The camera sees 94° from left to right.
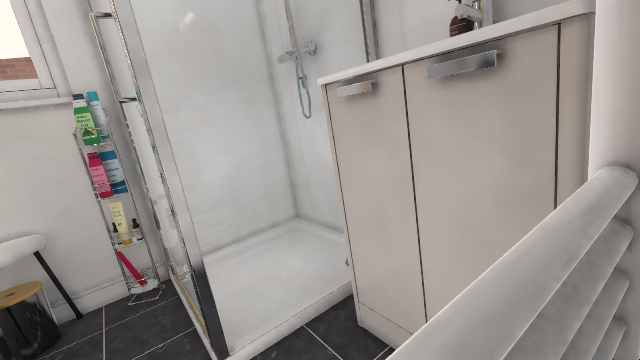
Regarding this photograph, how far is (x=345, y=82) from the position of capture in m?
0.766

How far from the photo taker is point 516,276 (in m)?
0.108

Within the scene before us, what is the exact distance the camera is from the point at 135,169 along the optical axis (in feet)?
4.781

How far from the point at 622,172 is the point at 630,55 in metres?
0.071

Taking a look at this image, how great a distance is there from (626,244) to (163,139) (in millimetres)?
836

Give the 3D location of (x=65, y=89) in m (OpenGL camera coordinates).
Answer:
(-1.127, 0.401, -1.324)

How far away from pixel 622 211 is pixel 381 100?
0.529m

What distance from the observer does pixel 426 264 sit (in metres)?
0.712

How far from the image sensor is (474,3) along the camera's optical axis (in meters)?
0.770

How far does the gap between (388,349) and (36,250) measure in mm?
1365

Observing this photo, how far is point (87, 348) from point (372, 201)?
4.056ft

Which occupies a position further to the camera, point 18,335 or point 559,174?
point 18,335

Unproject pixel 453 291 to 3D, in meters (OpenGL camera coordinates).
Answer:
(0.299, -0.250, -0.670)

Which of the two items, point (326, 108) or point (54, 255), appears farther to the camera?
point (54, 255)

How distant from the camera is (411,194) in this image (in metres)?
0.691

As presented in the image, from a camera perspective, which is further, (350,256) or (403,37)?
(403,37)

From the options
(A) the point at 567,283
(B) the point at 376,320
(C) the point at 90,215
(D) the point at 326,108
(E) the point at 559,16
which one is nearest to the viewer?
(A) the point at 567,283

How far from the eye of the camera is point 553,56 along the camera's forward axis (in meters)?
0.421

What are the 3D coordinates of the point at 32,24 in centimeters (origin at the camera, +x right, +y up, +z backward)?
(-120.3, 65.0, -125.0)

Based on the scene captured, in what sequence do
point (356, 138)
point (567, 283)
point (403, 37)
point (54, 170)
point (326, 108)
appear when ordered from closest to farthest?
point (567, 283) → point (356, 138) → point (326, 108) → point (403, 37) → point (54, 170)

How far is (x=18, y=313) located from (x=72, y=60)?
1025mm

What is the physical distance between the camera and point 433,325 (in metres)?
0.092

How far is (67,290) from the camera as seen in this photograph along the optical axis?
1.352 m
